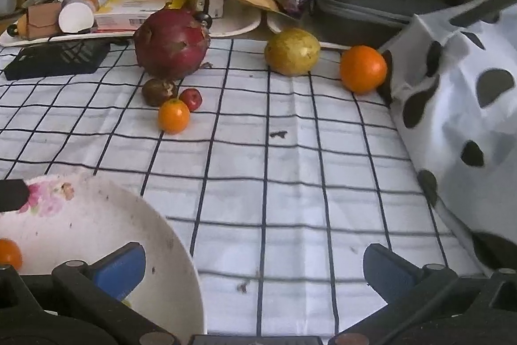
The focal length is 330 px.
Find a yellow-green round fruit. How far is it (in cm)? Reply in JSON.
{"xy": [293, 51], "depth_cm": 32.4}
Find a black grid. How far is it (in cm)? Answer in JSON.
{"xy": [278, 185], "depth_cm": 25.3}
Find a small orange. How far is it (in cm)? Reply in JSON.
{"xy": [362, 69], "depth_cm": 31.9}
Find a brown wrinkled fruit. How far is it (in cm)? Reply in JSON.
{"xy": [157, 91], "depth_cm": 30.3}
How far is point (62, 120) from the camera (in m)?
0.294
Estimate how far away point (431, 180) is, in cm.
25.8
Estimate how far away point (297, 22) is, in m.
0.410
